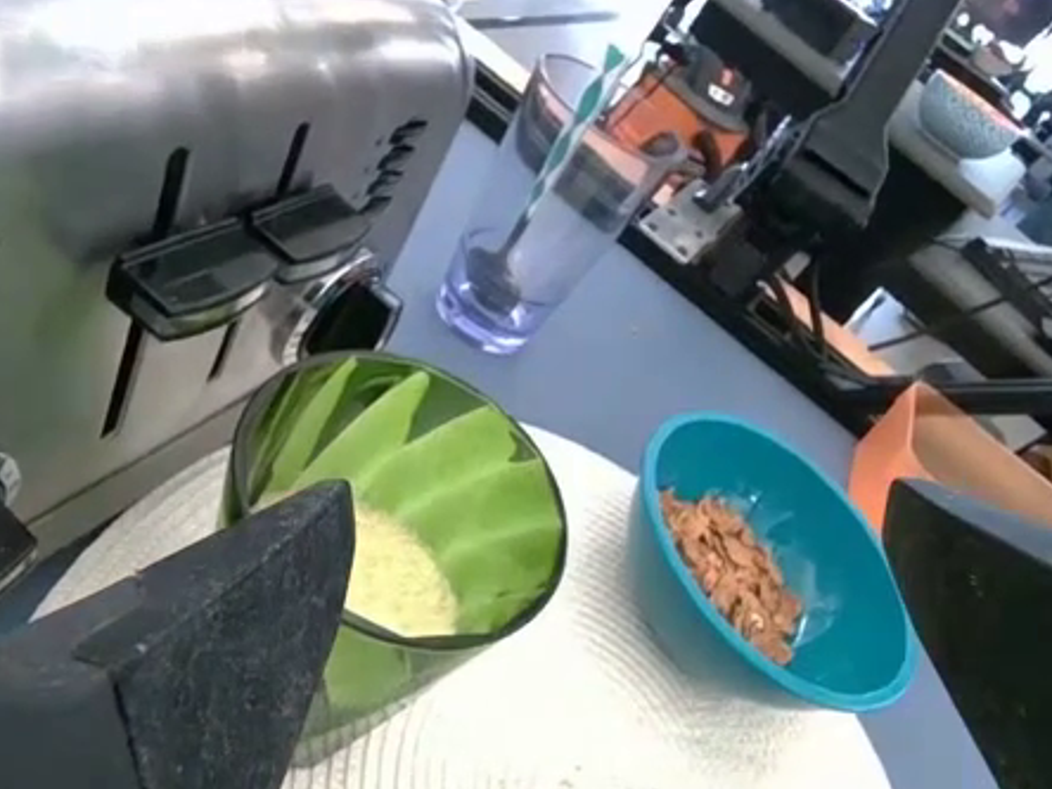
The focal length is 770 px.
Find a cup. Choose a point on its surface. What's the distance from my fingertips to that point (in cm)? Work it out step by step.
Where the fingertips would meet: at (622, 528), depth ≈ 11.0 cm
Cup: at (569, 188), depth ≈ 37.8 cm
Ahead = object depth − fingertip depth = 37.8 − 11.0 = 26.8 cm
Right of the fingertips ≈ -0.1 cm
Down from the fingertips ≈ -12.0 cm
Distance = √(ahead² + right² + down²) = √(26.8² + (-0.1)² + (-12.0)²) = 29.4 cm
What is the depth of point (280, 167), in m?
0.199
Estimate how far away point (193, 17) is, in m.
0.164
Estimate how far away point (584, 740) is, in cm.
30.5
